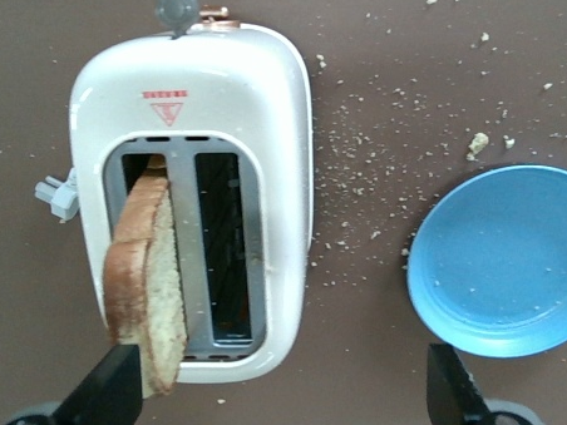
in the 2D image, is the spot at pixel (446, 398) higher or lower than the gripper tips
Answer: lower
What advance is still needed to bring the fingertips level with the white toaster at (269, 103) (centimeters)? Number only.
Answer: 10.5
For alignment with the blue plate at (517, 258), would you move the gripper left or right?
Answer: right
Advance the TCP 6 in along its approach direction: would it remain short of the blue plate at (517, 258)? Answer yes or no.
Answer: yes
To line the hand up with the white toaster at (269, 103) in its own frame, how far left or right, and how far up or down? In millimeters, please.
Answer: left 15, up 89
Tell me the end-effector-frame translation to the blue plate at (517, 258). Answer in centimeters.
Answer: right 20.1, down 4.8, forward 29.4
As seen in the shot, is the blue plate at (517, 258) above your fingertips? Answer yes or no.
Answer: yes
